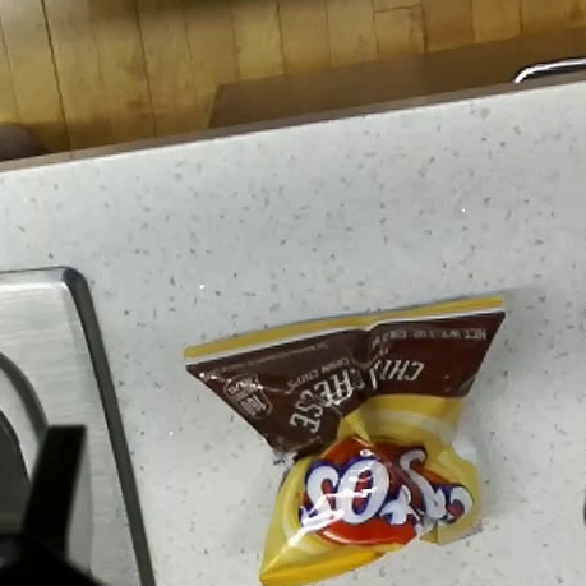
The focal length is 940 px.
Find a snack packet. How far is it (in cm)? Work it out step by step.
Pixel: (345, 387)
Edge pixels: (340, 317), (398, 547)
Apparent size = sqrt((398 - 340)^2 + (547 - 317)^2) = 237 px
Physical size: about 9.6 cm
Distance from the camera = focal length * physical size / apparent size = 940 * 9.6 / 237 = 38.1 cm
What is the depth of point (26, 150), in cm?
115.6
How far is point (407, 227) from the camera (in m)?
0.388
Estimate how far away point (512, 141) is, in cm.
37.3
